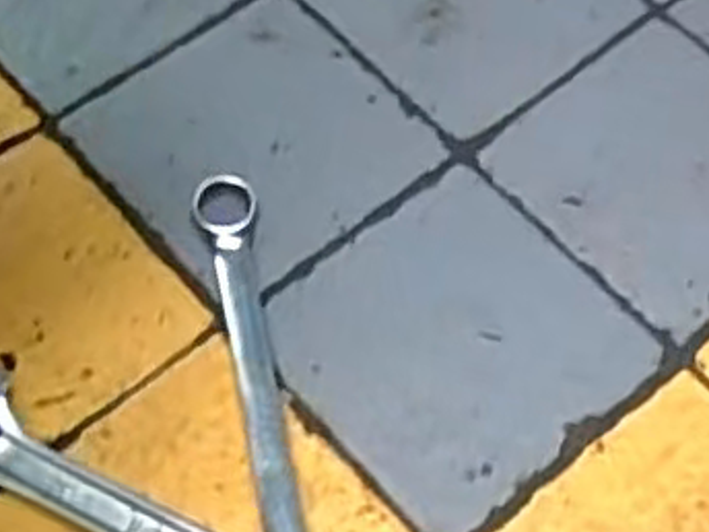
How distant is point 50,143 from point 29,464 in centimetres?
17.4

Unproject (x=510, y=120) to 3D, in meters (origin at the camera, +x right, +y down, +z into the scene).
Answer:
(0.082, -0.076, 0.690)

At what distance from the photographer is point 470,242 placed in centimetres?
65.3

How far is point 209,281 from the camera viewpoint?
636 millimetres

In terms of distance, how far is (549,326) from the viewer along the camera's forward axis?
632mm

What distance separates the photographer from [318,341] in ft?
2.043

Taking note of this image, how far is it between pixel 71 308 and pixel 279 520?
15.0 centimetres

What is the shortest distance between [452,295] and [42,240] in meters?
0.201

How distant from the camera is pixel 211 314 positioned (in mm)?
629

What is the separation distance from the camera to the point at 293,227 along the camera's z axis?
0.652 meters

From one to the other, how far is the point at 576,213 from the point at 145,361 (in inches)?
8.76

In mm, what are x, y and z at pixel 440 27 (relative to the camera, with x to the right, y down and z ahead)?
(47, -131, 720)

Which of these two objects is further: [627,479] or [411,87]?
[411,87]

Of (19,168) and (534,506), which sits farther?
(19,168)

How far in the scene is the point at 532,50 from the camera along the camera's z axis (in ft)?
2.353

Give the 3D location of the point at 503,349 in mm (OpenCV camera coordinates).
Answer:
(71, 39, 625)

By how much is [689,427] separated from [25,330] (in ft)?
1.021

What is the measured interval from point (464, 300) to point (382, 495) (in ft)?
0.351

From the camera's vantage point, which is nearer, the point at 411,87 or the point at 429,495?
the point at 429,495

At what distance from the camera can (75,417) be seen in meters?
0.602

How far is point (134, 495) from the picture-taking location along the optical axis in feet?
1.885
